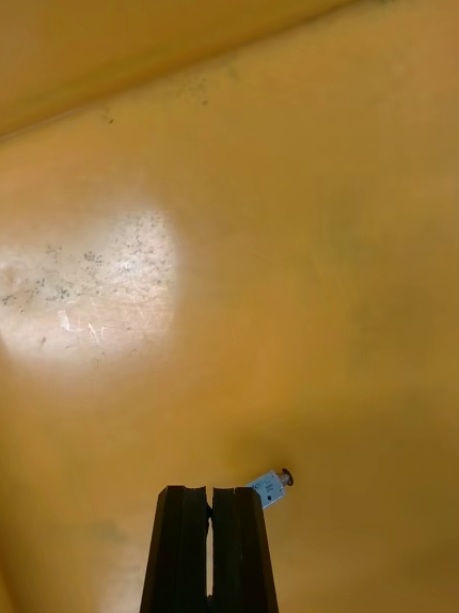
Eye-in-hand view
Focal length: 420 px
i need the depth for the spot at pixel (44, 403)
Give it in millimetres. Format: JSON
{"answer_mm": 172}
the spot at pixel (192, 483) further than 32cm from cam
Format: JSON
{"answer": false}
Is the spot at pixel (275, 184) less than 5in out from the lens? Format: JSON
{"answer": false}
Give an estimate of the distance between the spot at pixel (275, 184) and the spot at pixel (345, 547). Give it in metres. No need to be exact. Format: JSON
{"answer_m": 0.15}
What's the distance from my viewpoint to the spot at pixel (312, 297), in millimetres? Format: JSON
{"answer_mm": 165}
